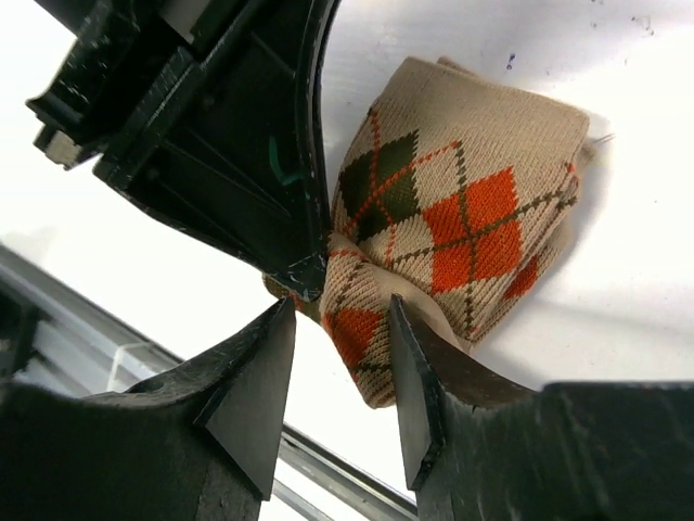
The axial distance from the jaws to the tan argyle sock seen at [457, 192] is 2.8 cm.
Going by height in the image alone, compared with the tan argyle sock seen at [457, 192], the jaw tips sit lower.
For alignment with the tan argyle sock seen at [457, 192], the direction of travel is right.
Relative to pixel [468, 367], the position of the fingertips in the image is higher.
